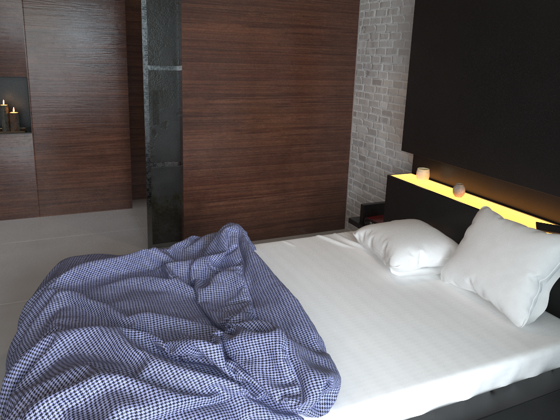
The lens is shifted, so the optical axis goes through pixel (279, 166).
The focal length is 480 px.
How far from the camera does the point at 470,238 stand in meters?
2.43

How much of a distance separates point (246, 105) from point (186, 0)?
90cm

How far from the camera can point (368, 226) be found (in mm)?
2883

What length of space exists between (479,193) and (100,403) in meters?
2.39

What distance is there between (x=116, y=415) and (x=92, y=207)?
371cm

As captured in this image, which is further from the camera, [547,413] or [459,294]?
[459,294]

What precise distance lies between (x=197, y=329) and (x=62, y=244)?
2.56 meters

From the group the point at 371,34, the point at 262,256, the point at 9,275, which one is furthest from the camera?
the point at 371,34

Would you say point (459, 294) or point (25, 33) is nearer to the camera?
point (459, 294)

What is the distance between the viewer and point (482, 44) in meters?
2.70

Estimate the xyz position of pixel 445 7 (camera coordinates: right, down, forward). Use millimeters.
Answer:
(1006, -967, 2938)

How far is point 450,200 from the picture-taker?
285 centimetres

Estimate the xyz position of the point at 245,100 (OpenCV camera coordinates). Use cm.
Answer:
(-28, -53, 384)

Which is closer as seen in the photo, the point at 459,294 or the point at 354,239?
the point at 459,294

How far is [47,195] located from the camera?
4539 millimetres

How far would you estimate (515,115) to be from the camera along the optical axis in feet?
8.31

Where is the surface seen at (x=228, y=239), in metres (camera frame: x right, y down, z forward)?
(-0.26, 0.37, 2.46)

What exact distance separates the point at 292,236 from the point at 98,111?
2.17m

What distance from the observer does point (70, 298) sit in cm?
197

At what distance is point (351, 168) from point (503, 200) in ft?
5.59

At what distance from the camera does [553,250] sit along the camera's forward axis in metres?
2.12

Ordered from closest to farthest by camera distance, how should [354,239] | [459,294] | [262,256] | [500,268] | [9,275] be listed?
[500,268], [459,294], [262,256], [354,239], [9,275]

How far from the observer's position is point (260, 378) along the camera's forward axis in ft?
4.97
